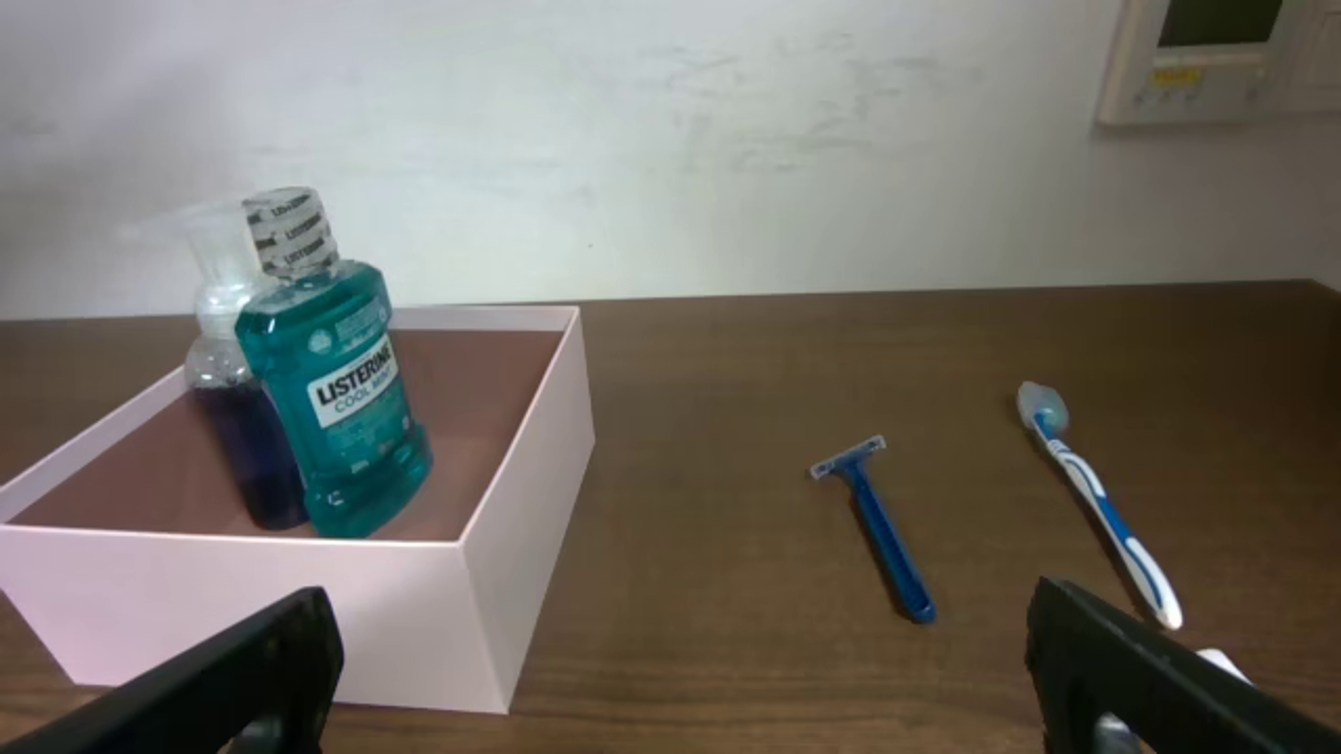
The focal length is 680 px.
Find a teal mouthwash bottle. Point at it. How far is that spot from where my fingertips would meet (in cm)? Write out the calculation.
Where the fingertips would meet: at (662, 624), depth ~ 9.5 cm
Teal mouthwash bottle: at (315, 338), depth ~ 30.2 cm
Ahead = object depth - fingertip depth = 30.2 - 9.5 = 20.7 cm
Right of the fingertips ~ -15.5 cm
Down from the fingertips ~ -5.1 cm
Total distance = sqrt(ahead**2 + right**2 + down**2) = sqrt(20.7**2 + (-15.5)**2 + (-5.1)**2) = 26.4 cm
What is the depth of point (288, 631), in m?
0.086
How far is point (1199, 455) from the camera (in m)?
0.394
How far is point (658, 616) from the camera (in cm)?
30.7
